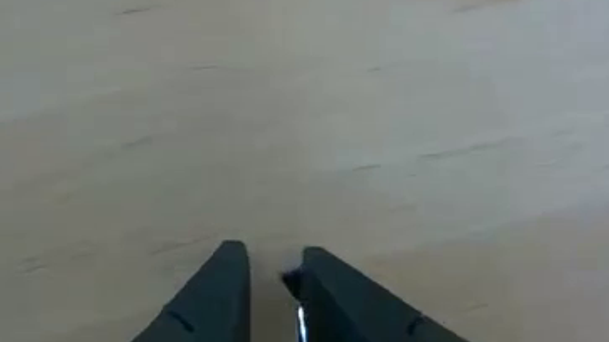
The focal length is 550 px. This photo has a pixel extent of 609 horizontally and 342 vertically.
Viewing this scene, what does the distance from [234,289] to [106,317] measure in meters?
0.034

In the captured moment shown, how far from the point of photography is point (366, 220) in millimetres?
107

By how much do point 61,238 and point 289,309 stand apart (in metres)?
0.046

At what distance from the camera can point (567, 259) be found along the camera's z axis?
11.4 cm

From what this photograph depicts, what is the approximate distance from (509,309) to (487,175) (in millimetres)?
27

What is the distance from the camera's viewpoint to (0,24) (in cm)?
9.6

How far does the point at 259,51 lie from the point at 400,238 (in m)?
0.045

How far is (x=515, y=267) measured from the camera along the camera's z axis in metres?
0.112

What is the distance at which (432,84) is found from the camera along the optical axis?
108 millimetres

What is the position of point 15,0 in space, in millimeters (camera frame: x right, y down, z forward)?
(-54, -32, 96)

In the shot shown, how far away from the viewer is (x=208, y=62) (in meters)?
0.102

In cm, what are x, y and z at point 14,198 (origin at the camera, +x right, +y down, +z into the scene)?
(-5.5, 0.5, 9.7)

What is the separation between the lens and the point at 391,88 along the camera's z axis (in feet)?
0.351

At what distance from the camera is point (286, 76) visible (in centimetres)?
10.4

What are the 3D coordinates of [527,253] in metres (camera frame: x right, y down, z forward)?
(0.043, 0.016, 0.112)

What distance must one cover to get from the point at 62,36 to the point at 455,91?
76mm

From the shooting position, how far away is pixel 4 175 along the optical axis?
9.7 centimetres
